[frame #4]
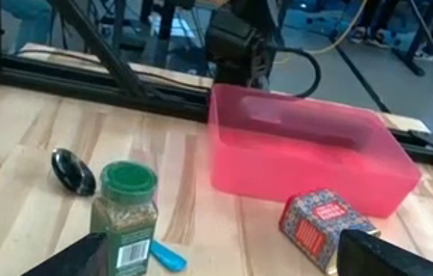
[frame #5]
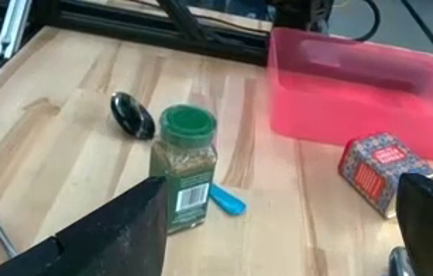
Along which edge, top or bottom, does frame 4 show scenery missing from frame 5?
top
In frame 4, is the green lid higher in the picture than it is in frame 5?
no
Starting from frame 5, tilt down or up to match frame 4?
up
